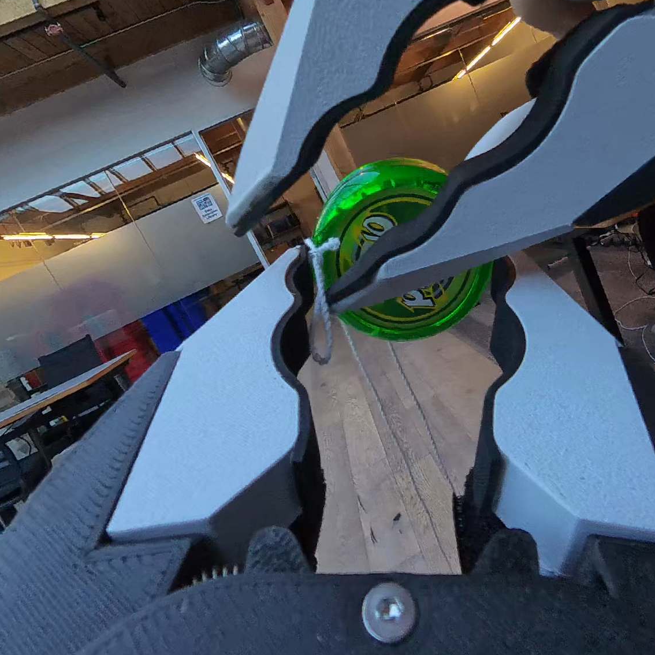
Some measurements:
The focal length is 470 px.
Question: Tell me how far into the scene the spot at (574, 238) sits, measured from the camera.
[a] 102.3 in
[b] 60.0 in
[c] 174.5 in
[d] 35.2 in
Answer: [b]

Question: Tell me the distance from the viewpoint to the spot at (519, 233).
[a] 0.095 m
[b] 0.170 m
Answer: [a]

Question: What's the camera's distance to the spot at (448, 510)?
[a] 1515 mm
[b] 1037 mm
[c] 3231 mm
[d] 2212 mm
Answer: [a]

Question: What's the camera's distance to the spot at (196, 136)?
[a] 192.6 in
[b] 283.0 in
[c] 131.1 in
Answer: [a]

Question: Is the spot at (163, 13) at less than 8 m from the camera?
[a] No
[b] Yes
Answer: [b]

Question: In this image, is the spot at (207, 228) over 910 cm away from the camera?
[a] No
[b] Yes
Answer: [a]

